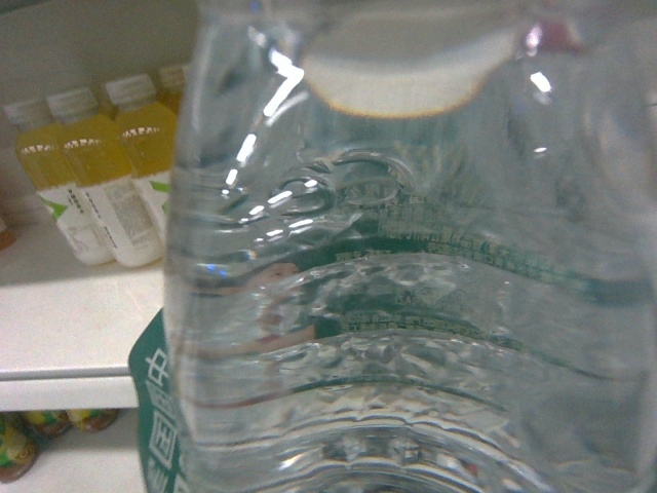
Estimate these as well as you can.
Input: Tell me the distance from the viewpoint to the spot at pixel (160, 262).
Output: 17.8 inches
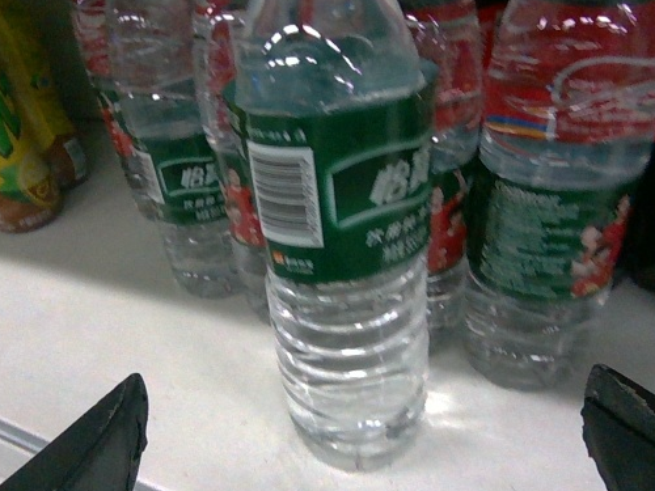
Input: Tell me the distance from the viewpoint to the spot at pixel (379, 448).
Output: 8.9 inches
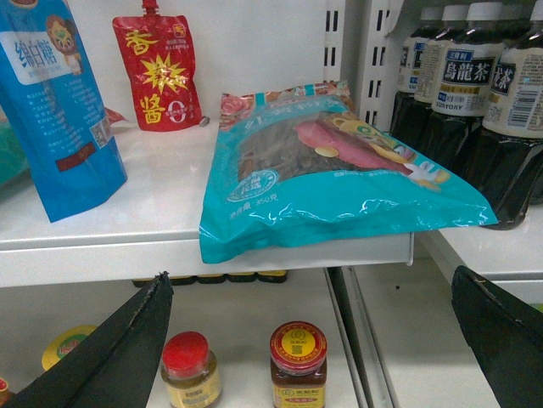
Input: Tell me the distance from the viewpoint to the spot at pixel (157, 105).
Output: 19.1 inches
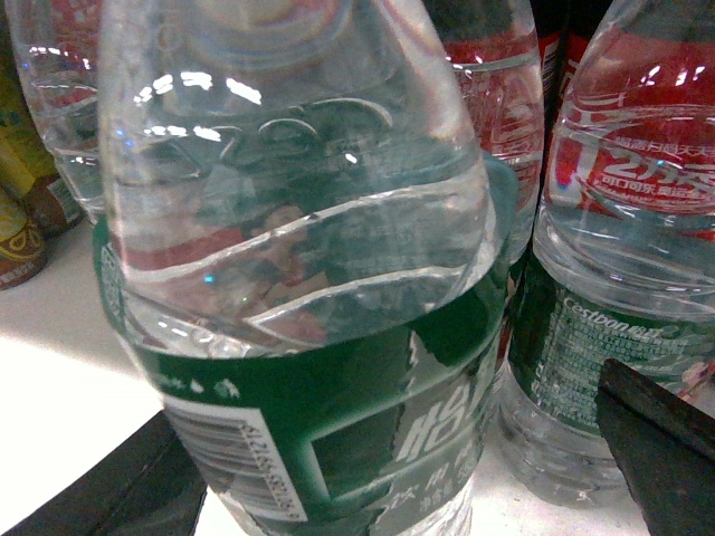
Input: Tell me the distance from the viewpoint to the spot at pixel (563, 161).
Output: 4.6 inches
